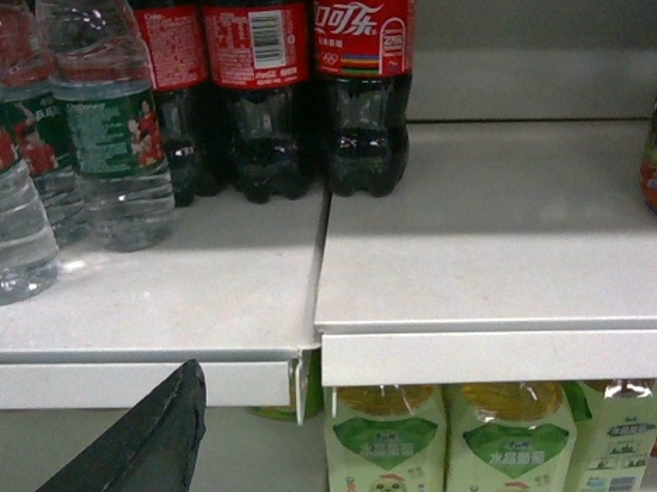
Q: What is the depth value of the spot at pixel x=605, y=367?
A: About 0.313m from the camera.
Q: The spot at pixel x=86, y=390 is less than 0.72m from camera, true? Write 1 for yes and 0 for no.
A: 1
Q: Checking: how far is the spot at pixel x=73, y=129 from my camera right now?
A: The depth is 0.383m.
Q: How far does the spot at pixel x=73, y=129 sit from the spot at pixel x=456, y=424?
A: I'd say 0.340m.
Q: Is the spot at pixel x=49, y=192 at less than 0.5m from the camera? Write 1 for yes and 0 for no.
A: 1
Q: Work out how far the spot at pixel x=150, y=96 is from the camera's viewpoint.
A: Its depth is about 0.401m.
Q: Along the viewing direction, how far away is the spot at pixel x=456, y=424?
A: The spot at pixel x=456, y=424 sits about 0.417m away.
